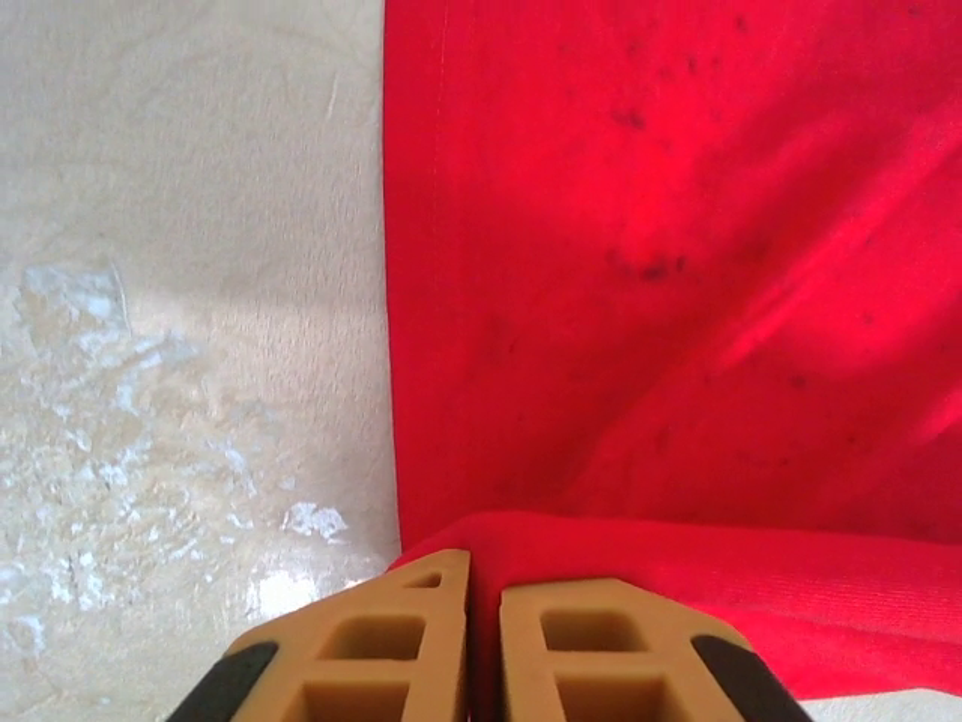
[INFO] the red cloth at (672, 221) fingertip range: 97 millimetres.
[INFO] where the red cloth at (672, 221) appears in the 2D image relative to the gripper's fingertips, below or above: Above.
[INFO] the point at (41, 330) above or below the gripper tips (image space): Above.
